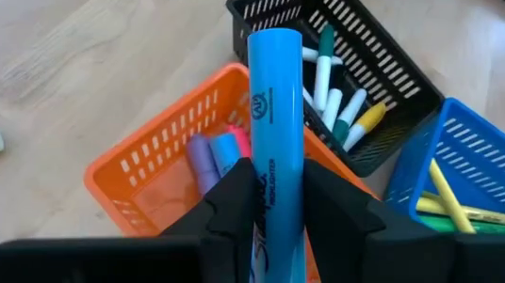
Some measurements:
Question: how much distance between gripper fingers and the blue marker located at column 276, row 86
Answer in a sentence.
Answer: Measured at the fingertips, my distance to the blue marker located at column 276, row 86 is 0.034 m.

